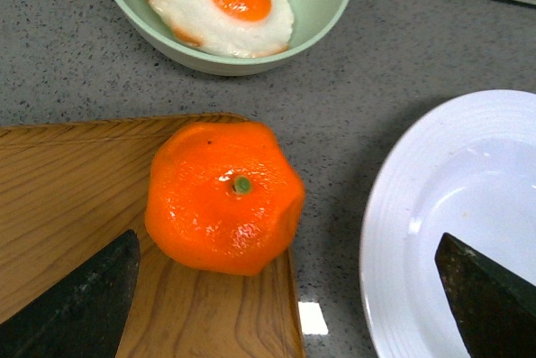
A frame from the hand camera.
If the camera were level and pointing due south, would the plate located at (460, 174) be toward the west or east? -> west
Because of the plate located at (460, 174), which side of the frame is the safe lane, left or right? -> left
